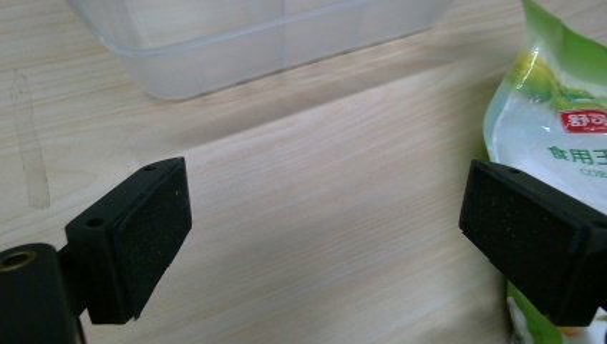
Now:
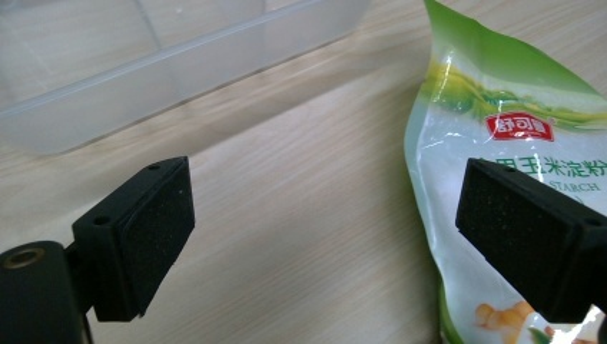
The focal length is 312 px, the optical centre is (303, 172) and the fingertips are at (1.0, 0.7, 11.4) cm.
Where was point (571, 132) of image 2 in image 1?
out of view
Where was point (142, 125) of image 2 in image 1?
[243, 86]
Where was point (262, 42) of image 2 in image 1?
[359, 23]
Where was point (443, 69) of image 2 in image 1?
[529, 58]
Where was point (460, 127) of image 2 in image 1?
[536, 116]
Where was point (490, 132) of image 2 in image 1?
[563, 125]
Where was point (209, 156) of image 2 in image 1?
[300, 119]
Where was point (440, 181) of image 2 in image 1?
[514, 161]
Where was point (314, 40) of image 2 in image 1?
[398, 30]
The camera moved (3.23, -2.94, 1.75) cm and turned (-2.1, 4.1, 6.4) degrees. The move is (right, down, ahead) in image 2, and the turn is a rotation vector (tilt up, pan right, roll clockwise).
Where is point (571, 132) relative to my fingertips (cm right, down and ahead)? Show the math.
Match in image 1: out of view, so can't triangulate
Estimated depth ~ 18.2 cm
Right of the camera ~ 15.8 cm
Down from the camera ~ -2.3 cm
From the fingertips = (right, down, depth) - fingertips = (15.8, -2.3, 18.2) - (1.0, 0.7, 11.4) = (14.8, -3.0, 6.8) cm
Between the fingers? no
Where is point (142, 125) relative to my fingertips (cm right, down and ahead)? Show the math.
Match in image 1: (243, 86)
Lens distortion: small
With the camera's turn undone = (243, 86) rotated by (2.1, -4.1, -6.4) degrees = (209, 81)
Disparity in x = 209 - 142 = 67 px
Pixels from centre = 209 - 303 = -94 px
Depth = (focal length * move right - pixels from centre * move ahead) / disparity = (312 * 3.23 - (-94) * 1.75) / 67 = (1007.76 - (-164.5)) / 67 = 1172.26 / 67 = 17.5 cm
Right of the camera = (x - centre x) * depth / focal length = (142 - 303) * 17.5 / 312 = -9.0 cm
Down from the camera = (y - centre y) * depth / focal length = (125 - 172) * 17.5 / 312 = -2.6 cm
From the fingertips = (right, down, depth) - fingertips = (-9.0, -2.6, 17.5) - (1.0, 0.7, 11.4) = (-10.0, -3.3, 6.1) cm
Between the fingers? no
